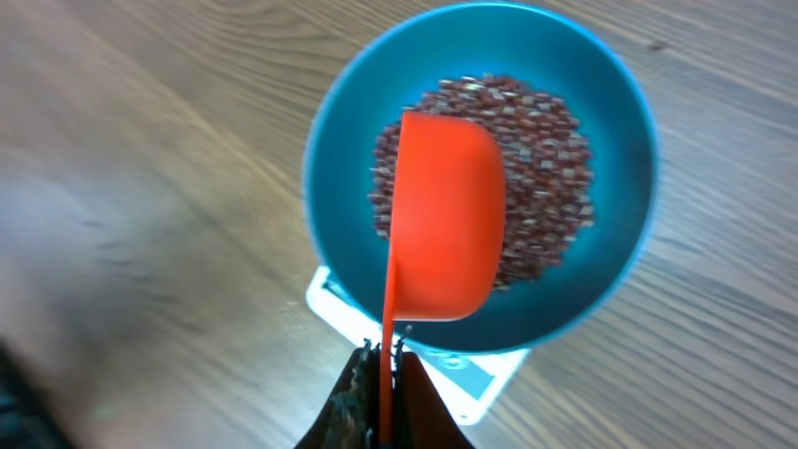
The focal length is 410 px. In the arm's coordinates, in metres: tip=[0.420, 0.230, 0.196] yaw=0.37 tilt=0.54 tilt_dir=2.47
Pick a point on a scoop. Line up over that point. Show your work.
Scoop: at (447, 216)
Going straight down, the gripper lands at: (480, 280)
Offset right in the image: about 0.012 m (as if seen from straight overhead; perspective puts the point's pixel left of the landing spot)
Offset up in the image: about 0.036 m
Image right, in the arm's axes = (cos(yaw), sin(yaw)) = (cos(0.37), sin(0.37)) = (0.932, 0.362)
Image up, in the arm's axes = (-sin(yaw), cos(yaw)) = (-0.362, 0.932)
Move = offset right * image right + offset up * image up = 0.012 * (0.932, 0.362) + 0.036 * (-0.362, 0.932) = (-0.002, 0.038) m
Target = tip + move = (0.420, 0.230) + (-0.002, 0.038) = (0.418, 0.268) m
Distance to move = sqrt((-0.002)^2 + 0.038^2) = 0.038 m
Lined up already (within 0.02 m)? 0.038 >= 0.02, so no
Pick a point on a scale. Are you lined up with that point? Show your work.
Scale: at (469, 378)
Going straight down, the gripper lands at: (480, 280)
Offset right in the image: about -0.005 m
Offset up in the image: about -0.063 m
Image right, in the arm's axes = (cos(yaw), sin(yaw)) = (cos(0.37), sin(0.37)) = (0.932, 0.362)
Image up, in the arm's axes = (-sin(yaw), cos(yaw)) = (-0.362, 0.932)
Move = offset right * image right + offset up * image up = -0.005 * (0.932, 0.362) + (-0.063) * (-0.362, 0.932) = (0.018, -0.061) m
Target = tip + move = (0.420, 0.230) + (0.018, -0.061) = (0.438, 0.169) m
Distance to move = sqrt(0.018^2 + (-0.061)^2) = 0.064 m
Lined up (within 0.02 m)? 0.064 >= 0.02, so no
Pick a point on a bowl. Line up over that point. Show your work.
Bowl: at (471, 38)
Going straight down, the gripper lands at: (480, 280)
Offset right in the image: about 0.005 m (as if seen from straight overhead; perspective puts the point's pixel left of the landing spot)
Offset up in the image: about 0.134 m
Image right, in the arm's axes = (cos(yaw), sin(yaw)) = (cos(0.37), sin(0.37)) = (0.932, 0.362)
Image up, in the arm's axes = (-sin(yaw), cos(yaw)) = (-0.362, 0.932)
Move = offset right * image right + offset up * image up = 0.005 * (0.932, 0.362) + 0.134 * (-0.362, 0.932) = (-0.044, 0.127) m
Target = tip + move = (0.420, 0.230) + (-0.044, 0.127) = (0.376, 0.357) m
Distance to move = sqrt((-0.044)^2 + 0.127^2) = 0.134 m
Lined up already (within 0.02 m)? 0.134 >= 0.02, so no
